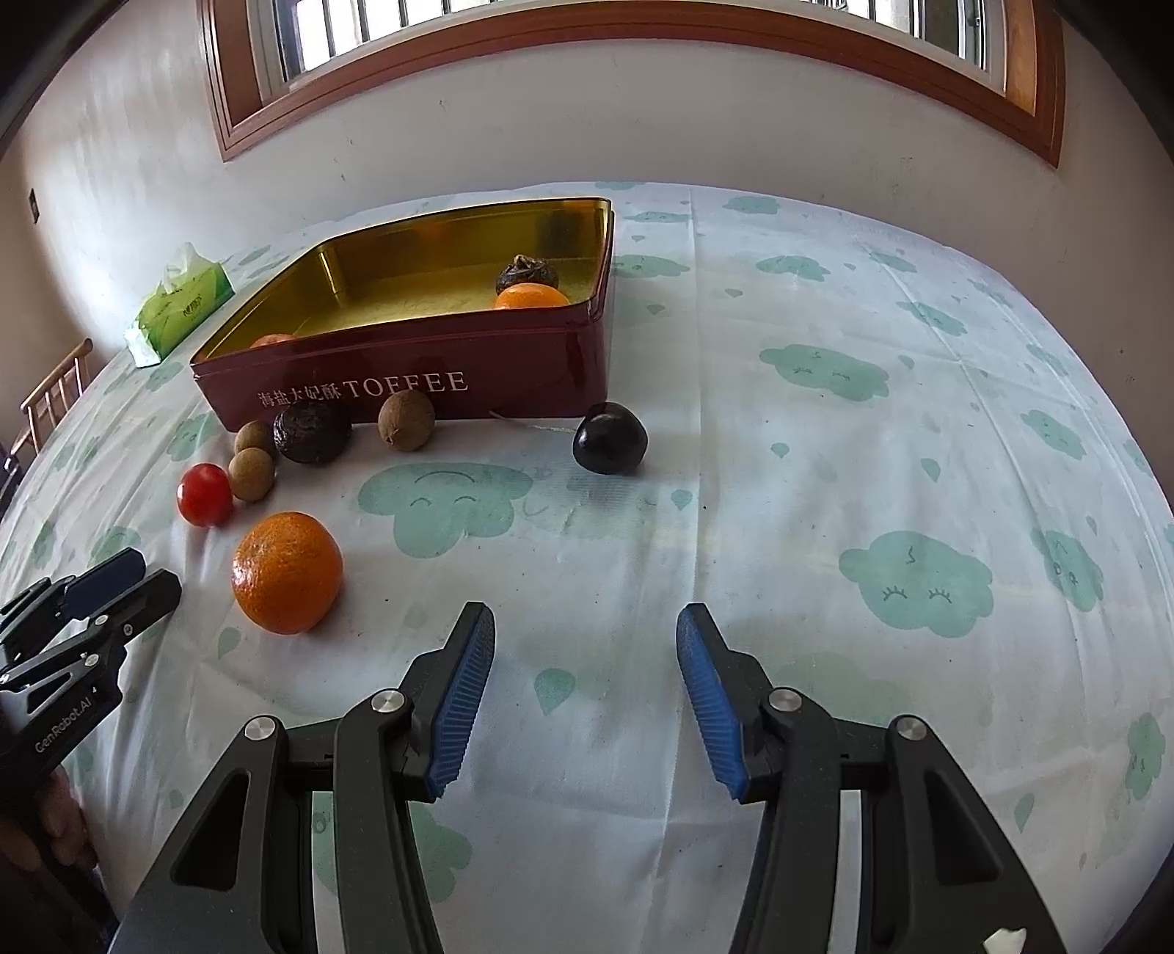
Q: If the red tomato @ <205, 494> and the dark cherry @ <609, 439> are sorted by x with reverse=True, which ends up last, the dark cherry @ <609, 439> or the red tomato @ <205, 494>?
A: The red tomato.
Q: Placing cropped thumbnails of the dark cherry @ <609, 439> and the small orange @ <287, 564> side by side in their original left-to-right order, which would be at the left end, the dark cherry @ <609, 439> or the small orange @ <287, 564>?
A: The small orange.
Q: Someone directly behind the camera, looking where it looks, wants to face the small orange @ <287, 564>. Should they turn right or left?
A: Left.
